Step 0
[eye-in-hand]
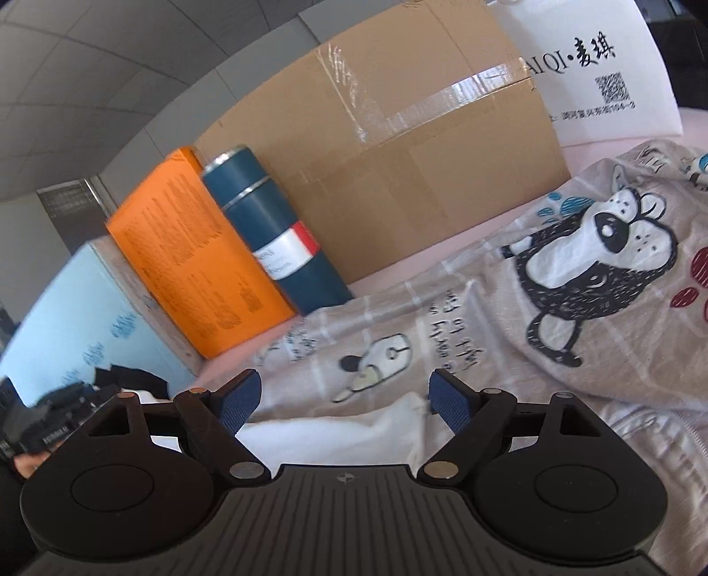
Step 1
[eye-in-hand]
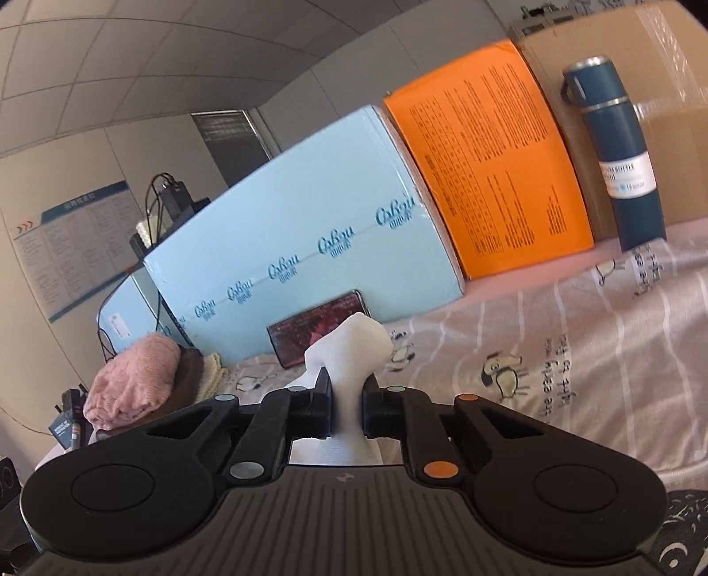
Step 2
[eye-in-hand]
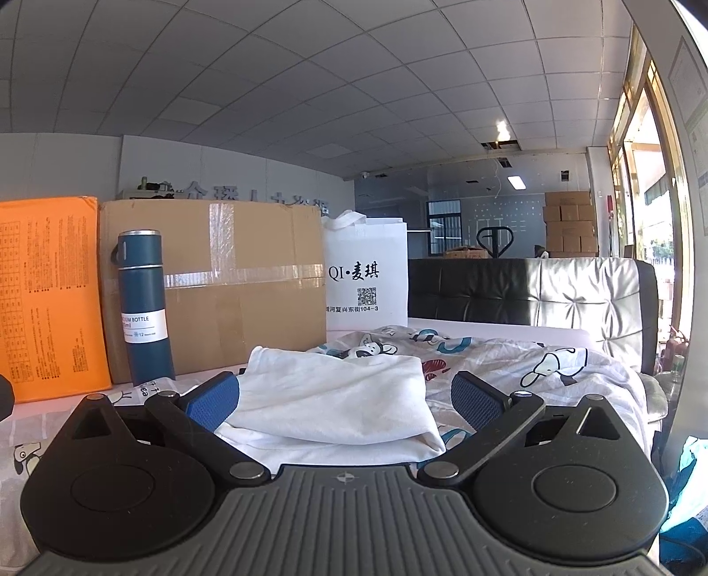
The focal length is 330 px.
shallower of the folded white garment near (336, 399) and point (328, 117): The folded white garment near (336, 399)
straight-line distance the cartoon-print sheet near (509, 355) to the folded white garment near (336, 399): 238 millimeters
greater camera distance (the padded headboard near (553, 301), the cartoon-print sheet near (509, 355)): The padded headboard
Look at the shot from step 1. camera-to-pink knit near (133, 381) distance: 418 millimeters
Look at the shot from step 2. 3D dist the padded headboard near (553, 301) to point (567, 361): 1236 millimeters
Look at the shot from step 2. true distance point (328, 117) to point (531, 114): 2405 millimeters
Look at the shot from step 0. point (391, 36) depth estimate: 273 millimeters
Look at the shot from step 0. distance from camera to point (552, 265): 207 millimeters
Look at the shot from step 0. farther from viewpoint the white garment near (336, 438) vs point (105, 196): Point (105, 196)
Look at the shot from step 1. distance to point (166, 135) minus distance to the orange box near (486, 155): 2366 millimeters
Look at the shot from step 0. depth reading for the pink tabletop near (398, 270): 394 millimeters
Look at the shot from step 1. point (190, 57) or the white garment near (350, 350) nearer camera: The white garment near (350, 350)
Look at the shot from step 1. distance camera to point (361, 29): 2930 millimeters
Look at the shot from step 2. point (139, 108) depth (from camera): 2529 millimeters
